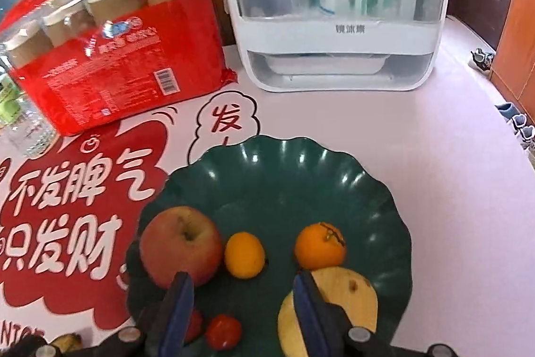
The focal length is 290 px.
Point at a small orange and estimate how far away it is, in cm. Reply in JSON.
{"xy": [319, 246], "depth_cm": 20.7}
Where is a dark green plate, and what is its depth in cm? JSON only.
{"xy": [264, 186], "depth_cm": 27.5}
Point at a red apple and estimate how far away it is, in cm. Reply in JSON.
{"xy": [182, 240], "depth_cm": 20.5}
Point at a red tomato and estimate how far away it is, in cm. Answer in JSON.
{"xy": [224, 329], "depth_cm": 19.7}
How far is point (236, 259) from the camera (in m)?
0.218
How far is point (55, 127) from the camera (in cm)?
37.4
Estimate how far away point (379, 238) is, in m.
0.218
